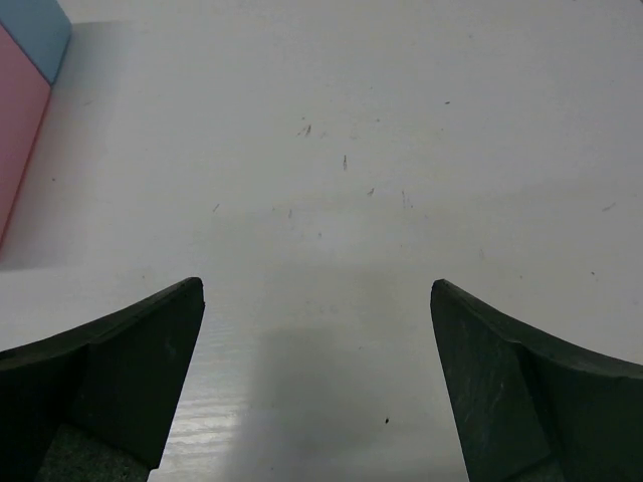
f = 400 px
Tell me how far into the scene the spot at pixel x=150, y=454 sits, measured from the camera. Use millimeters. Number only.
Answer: 108
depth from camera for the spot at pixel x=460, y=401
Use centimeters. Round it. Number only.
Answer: 12
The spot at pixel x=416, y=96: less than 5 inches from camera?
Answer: no
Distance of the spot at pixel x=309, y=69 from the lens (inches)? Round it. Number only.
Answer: 12
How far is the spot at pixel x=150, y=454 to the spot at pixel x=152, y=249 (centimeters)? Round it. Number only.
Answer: 14
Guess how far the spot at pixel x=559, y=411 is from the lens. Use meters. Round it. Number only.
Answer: 0.07
